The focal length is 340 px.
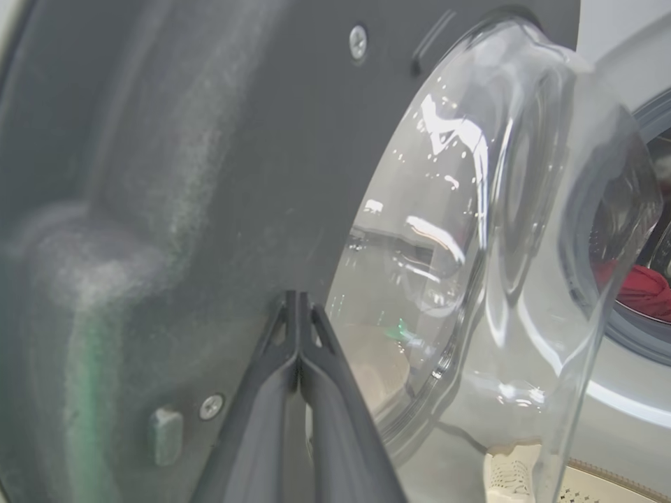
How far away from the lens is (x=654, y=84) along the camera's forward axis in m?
0.334

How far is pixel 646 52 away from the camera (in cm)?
32.7

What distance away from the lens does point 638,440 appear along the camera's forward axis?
44.3 centimetres

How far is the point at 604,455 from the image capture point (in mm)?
445

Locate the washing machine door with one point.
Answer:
[136,175]

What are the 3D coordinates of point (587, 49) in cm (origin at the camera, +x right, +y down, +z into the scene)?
(23.5, -18.9, 33.5)

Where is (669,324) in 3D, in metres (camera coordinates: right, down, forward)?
(0.388, 0.085, 0.408)

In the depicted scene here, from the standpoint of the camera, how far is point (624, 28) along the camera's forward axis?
12.64 inches

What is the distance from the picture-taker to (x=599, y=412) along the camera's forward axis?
1.488 ft

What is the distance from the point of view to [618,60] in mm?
339

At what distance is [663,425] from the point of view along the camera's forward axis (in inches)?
16.58
